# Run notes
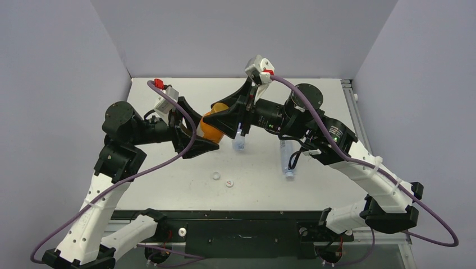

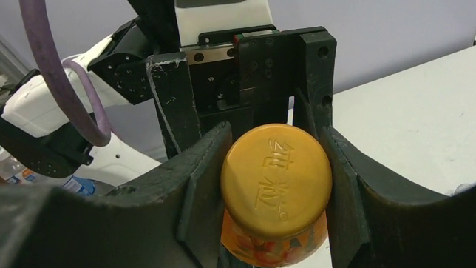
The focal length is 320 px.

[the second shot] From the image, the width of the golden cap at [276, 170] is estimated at four centimetres.
